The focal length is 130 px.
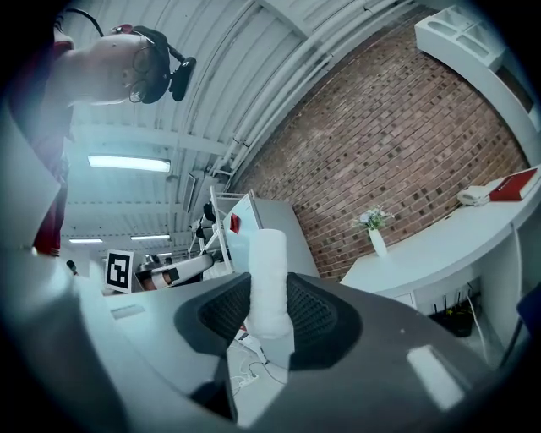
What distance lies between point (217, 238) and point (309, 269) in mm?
1041

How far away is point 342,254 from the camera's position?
1011 millimetres

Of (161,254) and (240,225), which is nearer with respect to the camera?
(240,225)

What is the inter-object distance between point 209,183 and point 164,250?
421.8cm

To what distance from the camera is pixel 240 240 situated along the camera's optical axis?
40.95 inches

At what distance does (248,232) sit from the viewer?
0.951 m

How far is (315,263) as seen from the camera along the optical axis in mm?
1207

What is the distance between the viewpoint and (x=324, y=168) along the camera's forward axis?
113.3cm

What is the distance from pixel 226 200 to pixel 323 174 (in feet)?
3.744

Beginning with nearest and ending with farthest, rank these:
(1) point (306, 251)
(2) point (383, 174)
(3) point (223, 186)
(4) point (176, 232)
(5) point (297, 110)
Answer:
(2) point (383, 174), (1) point (306, 251), (5) point (297, 110), (3) point (223, 186), (4) point (176, 232)

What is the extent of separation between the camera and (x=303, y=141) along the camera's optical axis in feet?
4.197

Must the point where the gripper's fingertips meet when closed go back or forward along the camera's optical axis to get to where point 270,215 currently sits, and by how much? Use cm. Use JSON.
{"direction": "forward", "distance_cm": 93.1}

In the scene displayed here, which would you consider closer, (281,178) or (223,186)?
(281,178)

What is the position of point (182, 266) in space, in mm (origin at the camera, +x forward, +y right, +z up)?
(180, -147, -90)

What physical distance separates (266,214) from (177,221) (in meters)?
3.921

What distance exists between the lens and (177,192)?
253.2 centimetres

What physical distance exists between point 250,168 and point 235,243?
1377mm

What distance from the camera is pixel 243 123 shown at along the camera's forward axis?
4.485 ft

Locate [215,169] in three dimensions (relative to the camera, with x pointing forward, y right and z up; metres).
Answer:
(1.984, -0.905, 0.732)

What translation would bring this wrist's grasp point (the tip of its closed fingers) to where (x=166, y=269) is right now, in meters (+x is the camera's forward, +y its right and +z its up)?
(0.062, -0.166, -0.040)

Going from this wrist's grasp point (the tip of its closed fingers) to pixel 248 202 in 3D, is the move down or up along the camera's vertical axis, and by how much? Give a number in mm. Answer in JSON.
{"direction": "up", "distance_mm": 135}

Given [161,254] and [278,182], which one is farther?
[161,254]

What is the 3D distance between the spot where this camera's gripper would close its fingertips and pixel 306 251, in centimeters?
112.0

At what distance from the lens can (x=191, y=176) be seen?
198.1 cm

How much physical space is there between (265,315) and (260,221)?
2.813 ft

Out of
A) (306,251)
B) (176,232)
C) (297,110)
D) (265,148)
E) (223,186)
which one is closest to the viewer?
(306,251)

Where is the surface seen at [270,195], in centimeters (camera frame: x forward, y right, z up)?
(168.1, 1.0, 23.3)
